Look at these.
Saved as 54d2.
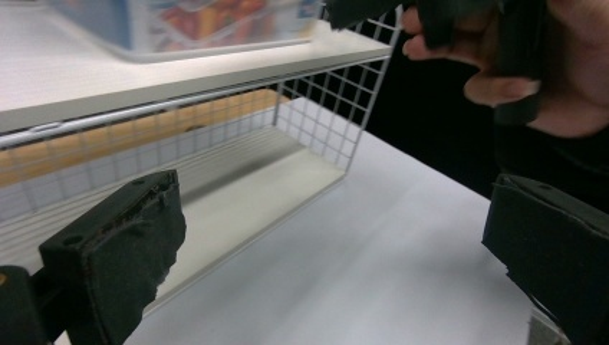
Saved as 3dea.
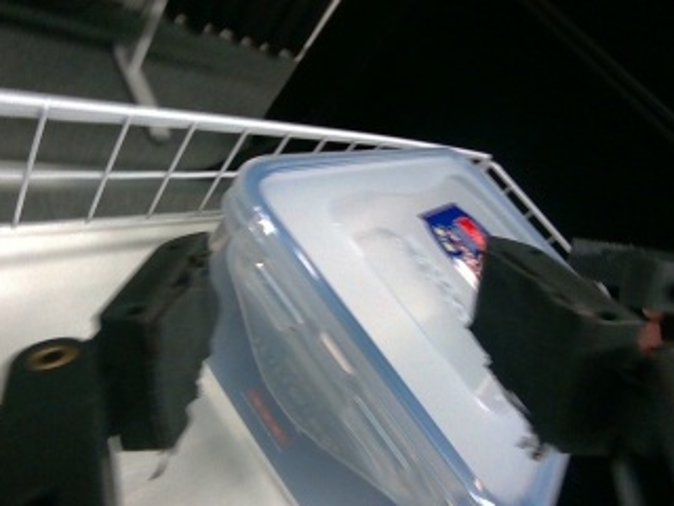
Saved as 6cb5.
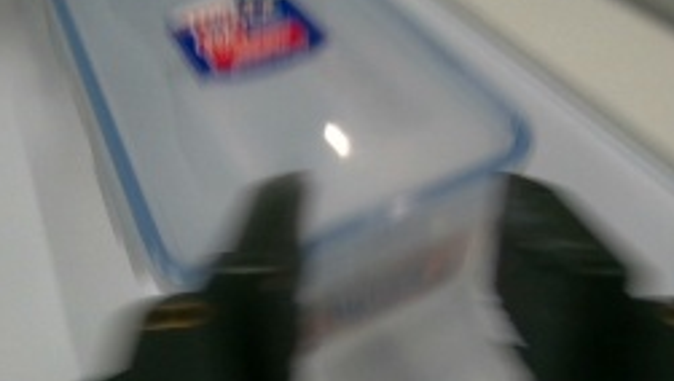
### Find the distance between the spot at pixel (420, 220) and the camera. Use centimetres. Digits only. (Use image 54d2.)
43.7

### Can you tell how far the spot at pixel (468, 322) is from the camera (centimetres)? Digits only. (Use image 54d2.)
32.1

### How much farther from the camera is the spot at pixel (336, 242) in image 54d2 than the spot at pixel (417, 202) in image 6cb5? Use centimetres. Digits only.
21.2

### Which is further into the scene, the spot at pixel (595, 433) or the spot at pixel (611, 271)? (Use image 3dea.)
spot at pixel (611, 271)

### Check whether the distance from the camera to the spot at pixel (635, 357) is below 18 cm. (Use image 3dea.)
Yep.

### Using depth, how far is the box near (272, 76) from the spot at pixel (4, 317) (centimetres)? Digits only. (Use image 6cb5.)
13.2

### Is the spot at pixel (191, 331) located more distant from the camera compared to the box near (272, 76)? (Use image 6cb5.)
Nope.

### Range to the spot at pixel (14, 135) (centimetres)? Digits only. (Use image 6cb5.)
28.1

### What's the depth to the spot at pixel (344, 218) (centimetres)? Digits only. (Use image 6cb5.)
15.7

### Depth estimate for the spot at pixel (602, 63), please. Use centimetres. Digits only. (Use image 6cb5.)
29.9

